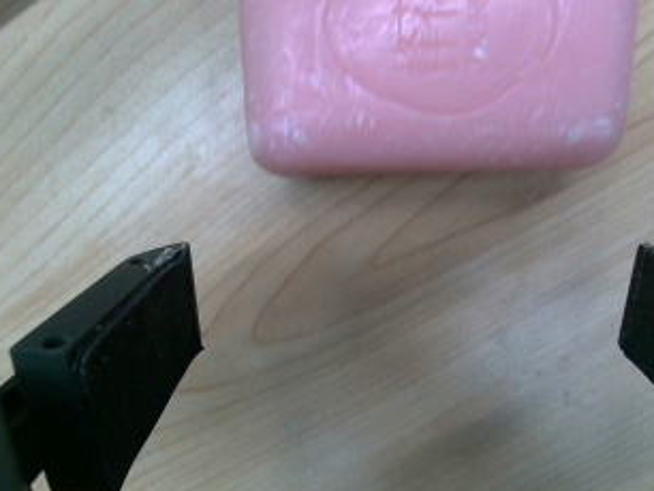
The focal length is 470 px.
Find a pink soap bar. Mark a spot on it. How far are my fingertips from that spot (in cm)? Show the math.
Where the fingertips would meet: at (400, 287), depth ≈ 11.4 cm
Pink soap bar: at (400, 86), depth ≈ 8.7 cm
Forward = object depth - fingertip depth = 8.7 - 11.4 = -2.7 cm
Right of the fingertips ≈ -0.2 cm
Down from the fingertips ≈ -3.9 cm
Straight-line distance = √(forward² + right² + down²) = √((-2.7)² + (-0.2)² + (-3.9)²) = 4.7 cm
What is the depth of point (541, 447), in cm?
13.0
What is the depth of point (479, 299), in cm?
12.4
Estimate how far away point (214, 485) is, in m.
0.137
